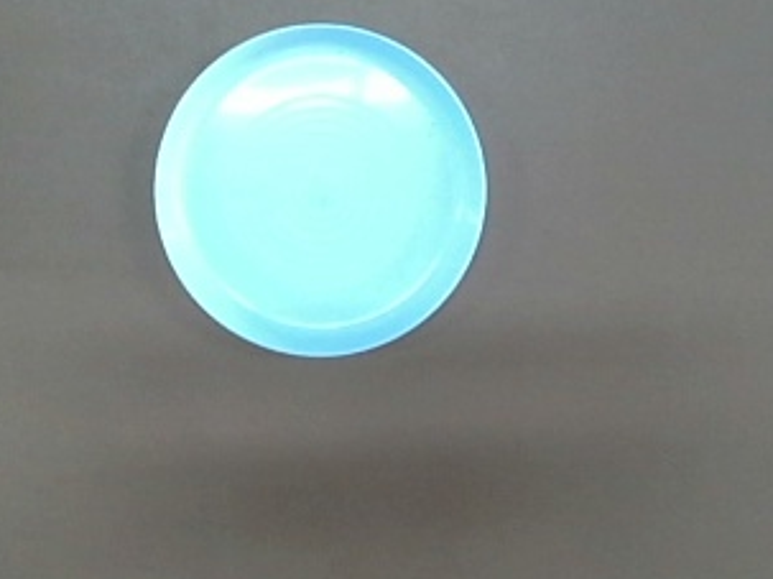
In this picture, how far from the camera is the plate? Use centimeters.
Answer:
About 56.1 centimeters.
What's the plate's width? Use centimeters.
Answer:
The plate: about 18.4 centimeters.
